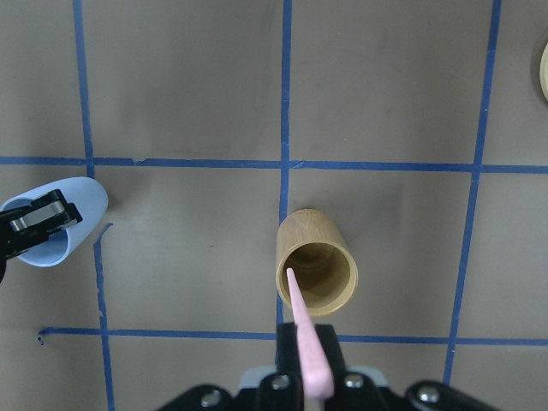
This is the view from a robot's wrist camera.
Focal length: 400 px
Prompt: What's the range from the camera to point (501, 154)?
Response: 48.9 centimetres.

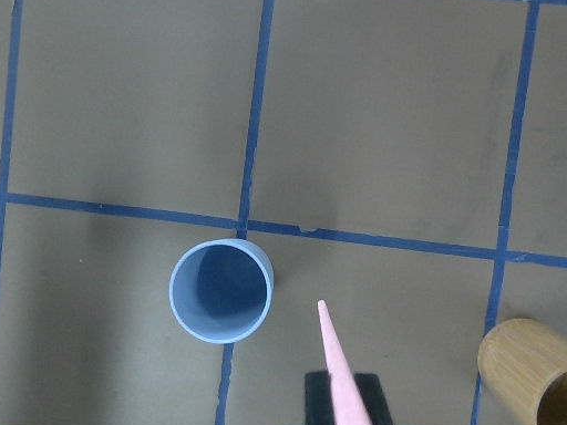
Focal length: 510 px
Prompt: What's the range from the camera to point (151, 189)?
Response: 50.5 centimetres.

